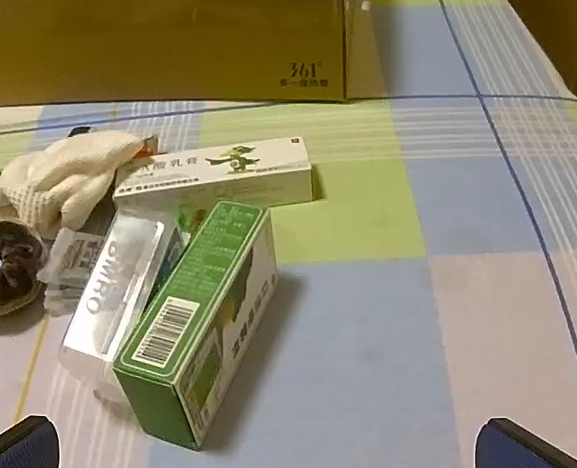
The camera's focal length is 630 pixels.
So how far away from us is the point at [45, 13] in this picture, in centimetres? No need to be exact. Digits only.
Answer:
46
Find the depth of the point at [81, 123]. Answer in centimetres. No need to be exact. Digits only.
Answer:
50
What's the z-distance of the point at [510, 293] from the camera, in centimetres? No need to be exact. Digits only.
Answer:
35
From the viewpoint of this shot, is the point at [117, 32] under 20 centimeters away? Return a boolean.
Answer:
false
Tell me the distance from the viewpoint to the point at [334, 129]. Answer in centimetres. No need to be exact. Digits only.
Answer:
47
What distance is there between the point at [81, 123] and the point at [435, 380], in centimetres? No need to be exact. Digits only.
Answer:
35
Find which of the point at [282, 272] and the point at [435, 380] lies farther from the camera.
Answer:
point at [282, 272]
